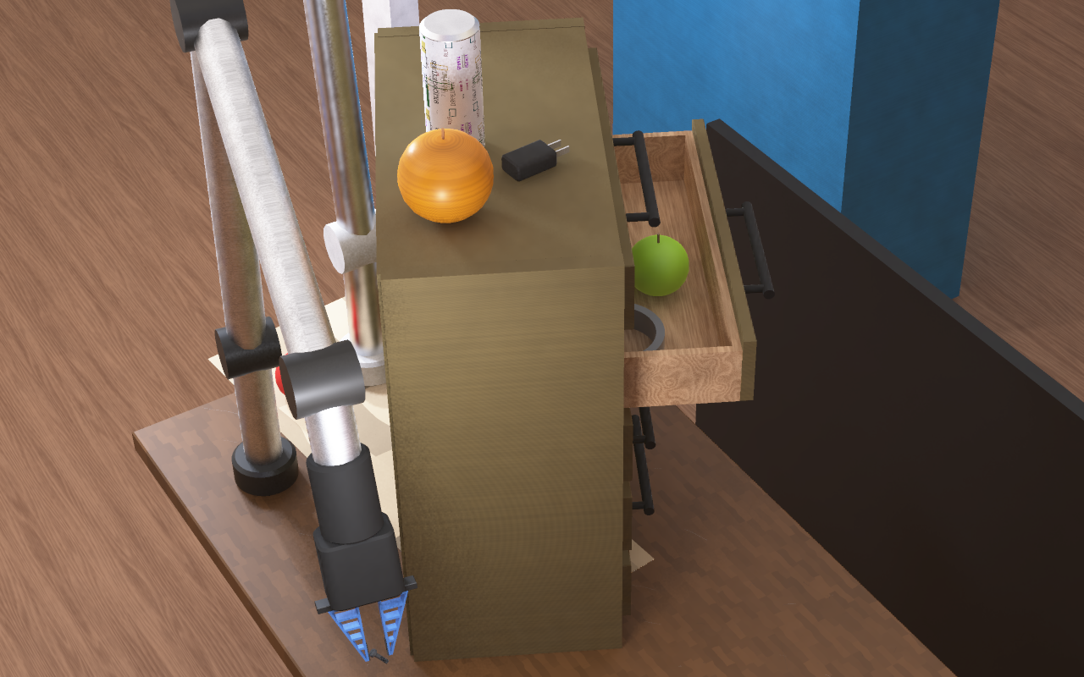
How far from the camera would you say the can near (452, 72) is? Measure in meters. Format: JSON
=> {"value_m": 1.79}
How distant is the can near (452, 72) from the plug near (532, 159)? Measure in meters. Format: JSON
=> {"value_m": 0.11}
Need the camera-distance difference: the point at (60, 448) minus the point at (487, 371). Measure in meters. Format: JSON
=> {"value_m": 1.49}
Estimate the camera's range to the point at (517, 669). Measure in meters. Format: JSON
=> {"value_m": 2.01}
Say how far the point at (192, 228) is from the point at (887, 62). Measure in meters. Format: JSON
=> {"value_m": 1.35}
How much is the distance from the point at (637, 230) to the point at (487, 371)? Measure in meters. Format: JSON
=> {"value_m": 0.35}
